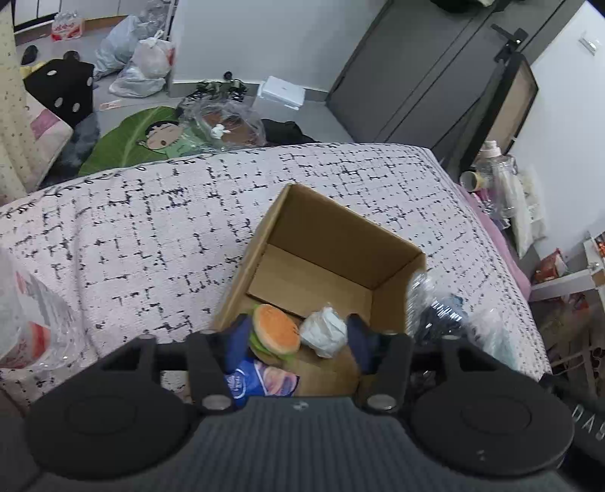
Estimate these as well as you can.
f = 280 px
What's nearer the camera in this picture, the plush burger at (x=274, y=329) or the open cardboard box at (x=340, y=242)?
The plush burger.
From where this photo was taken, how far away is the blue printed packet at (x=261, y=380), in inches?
~8.4 inches.
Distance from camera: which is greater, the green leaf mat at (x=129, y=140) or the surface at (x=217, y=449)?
The green leaf mat at (x=129, y=140).
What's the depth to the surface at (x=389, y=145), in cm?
~54.9 centimetres.
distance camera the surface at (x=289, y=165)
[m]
~0.381 metres.
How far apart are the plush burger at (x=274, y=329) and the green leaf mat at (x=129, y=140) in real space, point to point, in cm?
~97.2 centimetres.
